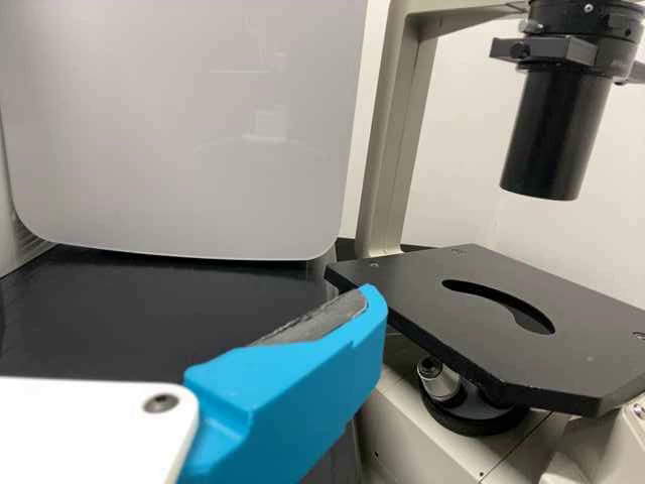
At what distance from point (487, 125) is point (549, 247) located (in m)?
0.26

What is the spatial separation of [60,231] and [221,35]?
21.9 cm

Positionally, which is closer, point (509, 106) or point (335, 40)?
point (335, 40)

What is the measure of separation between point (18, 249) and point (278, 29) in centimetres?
29.0

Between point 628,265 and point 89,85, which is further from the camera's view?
point 628,265

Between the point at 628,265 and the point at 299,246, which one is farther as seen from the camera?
the point at 628,265

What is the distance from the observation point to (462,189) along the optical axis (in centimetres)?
93.7

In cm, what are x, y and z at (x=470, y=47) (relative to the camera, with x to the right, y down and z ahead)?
(27.5, -36.0, 85.0)

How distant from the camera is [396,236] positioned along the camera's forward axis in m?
0.44

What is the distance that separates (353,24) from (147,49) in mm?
157

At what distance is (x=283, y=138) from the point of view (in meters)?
0.37

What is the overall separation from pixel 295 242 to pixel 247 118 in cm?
11.5

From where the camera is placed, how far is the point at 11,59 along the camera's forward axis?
13.67 inches

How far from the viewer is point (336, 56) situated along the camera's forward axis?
1.147 ft

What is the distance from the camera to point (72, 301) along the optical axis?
1.161ft

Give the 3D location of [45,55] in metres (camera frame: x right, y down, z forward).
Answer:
(-0.210, -0.141, 0.347)

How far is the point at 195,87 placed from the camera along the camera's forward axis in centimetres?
35.8

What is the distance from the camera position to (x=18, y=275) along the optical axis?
1.266 feet

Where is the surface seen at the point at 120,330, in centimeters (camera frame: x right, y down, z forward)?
(-14.3, 6.3, 32.3)

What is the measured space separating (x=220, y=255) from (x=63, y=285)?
0.418 ft

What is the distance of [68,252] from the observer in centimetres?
43.4
